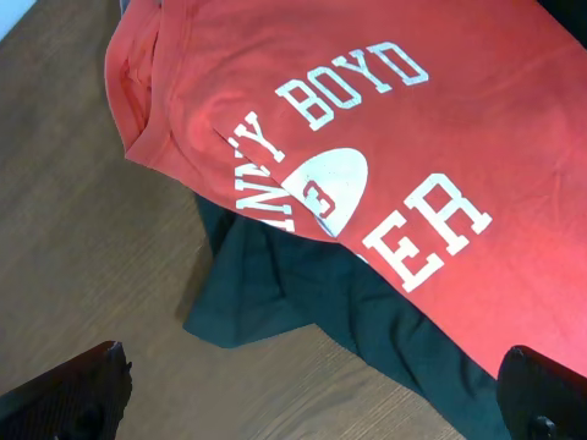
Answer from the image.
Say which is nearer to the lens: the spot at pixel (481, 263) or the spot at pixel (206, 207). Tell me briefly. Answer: It looks like the spot at pixel (481, 263) is nearer.
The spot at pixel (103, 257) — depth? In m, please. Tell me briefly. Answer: Depth: 0.341 metres.
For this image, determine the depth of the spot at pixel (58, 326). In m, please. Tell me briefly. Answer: It's 0.347 metres away.
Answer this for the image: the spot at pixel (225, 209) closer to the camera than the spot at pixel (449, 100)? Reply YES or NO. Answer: NO
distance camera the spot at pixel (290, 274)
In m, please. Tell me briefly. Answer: Looks like 0.306 metres.
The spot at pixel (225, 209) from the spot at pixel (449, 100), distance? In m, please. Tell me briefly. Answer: Best guess: 0.185 metres.
